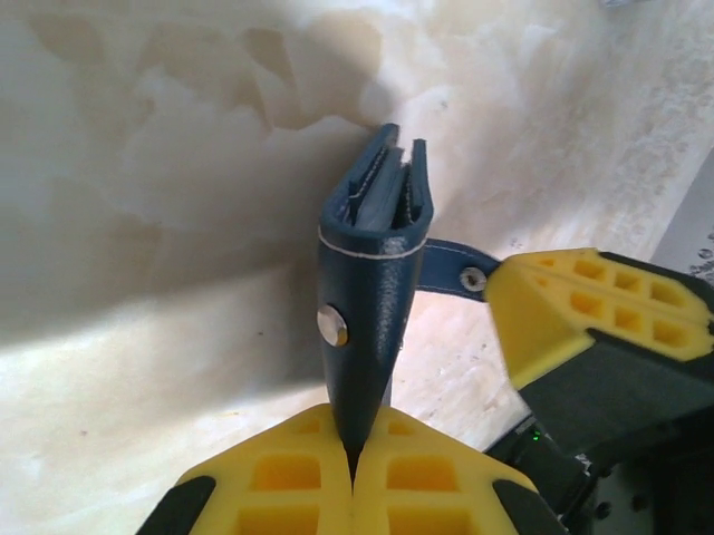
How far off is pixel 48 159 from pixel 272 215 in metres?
0.050

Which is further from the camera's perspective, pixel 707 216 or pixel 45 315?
pixel 707 216

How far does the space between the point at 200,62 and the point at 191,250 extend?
4.0cm

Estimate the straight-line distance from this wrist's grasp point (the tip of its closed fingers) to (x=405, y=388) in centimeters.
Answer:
13.1

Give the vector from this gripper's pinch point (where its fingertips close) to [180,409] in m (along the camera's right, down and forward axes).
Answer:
(-0.048, 0.004, 0.027)

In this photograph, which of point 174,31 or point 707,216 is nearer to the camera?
point 174,31

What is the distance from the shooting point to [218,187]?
0.324 feet

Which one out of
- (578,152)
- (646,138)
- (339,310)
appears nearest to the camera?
(339,310)

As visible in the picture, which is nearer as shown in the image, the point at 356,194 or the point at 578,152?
the point at 356,194

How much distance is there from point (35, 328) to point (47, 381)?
0.55 inches

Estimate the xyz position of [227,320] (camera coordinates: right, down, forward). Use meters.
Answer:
(-0.033, 0.013, 0.118)

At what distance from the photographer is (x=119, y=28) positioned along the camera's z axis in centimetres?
7.3

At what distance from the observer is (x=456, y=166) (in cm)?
16.0

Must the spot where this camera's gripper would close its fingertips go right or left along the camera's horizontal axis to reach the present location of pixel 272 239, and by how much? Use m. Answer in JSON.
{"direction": "left", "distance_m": 0.021}

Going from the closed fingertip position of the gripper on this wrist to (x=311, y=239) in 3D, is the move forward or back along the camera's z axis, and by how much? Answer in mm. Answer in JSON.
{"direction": "forward", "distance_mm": 33}

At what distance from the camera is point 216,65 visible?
0.086 m

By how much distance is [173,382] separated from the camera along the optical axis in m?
0.115

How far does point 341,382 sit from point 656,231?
560mm

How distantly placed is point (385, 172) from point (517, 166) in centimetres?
11.4

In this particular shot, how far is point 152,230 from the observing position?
9.3 centimetres

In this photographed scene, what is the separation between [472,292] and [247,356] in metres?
0.084

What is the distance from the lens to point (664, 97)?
295 millimetres

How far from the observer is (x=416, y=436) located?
77 millimetres

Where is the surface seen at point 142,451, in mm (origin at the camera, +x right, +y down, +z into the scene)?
(-56, 49, 118)

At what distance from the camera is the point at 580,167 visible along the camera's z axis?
24.6 cm

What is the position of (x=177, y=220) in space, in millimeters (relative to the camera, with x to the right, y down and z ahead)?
(-38, -11, 96)

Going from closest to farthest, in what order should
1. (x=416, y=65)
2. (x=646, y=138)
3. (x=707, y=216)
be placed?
(x=416, y=65) → (x=646, y=138) → (x=707, y=216)
